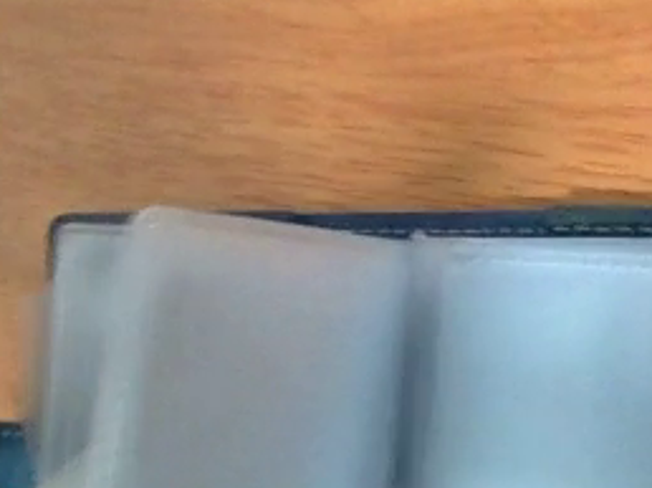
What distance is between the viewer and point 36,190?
204 mm

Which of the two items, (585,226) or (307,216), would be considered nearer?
(585,226)

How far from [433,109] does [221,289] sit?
0.167 feet

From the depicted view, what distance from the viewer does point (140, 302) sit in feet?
0.373

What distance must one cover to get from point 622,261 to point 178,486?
62 mm

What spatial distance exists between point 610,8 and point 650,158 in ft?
0.072

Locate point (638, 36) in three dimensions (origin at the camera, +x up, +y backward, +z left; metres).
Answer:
(0.028, -0.136, -0.043)

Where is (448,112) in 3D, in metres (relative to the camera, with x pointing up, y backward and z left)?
(0.020, -0.152, -0.019)

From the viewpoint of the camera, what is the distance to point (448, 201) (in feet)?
0.494

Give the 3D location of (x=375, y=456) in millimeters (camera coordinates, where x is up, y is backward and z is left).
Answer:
(-31, -144, -7)

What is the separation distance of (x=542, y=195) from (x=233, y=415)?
0.054 m

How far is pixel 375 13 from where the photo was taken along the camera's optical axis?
6.35 inches

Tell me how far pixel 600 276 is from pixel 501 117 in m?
0.031

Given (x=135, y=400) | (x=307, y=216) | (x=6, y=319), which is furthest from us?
(x=6, y=319)

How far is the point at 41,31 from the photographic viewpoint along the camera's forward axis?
0.678 feet

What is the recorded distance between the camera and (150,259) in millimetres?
115

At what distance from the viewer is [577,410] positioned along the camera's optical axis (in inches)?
5.07

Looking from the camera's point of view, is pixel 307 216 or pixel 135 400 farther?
pixel 307 216

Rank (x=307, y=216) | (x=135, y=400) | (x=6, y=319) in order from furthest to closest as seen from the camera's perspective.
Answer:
(x=6, y=319) → (x=307, y=216) → (x=135, y=400)

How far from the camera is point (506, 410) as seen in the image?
0.445ft

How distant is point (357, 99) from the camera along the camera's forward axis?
0.162m

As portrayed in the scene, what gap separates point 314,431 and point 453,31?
0.210 ft

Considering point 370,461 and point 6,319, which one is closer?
point 370,461
